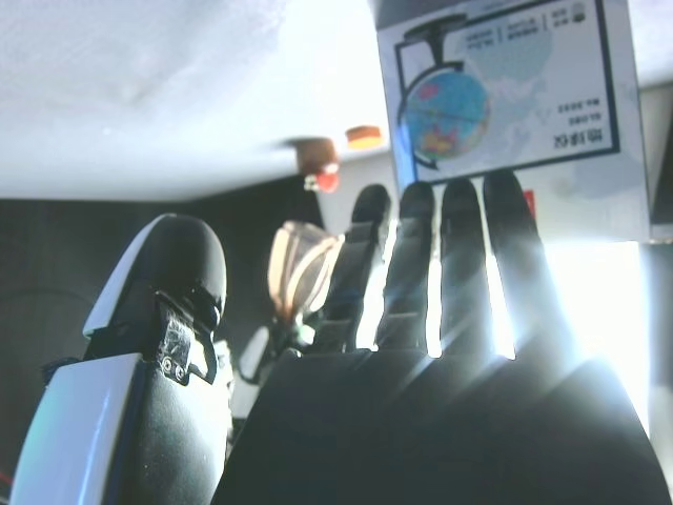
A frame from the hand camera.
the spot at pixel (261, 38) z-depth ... 18.2 centimeters
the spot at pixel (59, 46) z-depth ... 14.8 centimeters
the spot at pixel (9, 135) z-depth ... 23.1 centimeters
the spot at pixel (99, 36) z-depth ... 14.8 centimeters
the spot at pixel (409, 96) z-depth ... 20.2 centimeters
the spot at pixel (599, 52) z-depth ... 17.1 centimeters
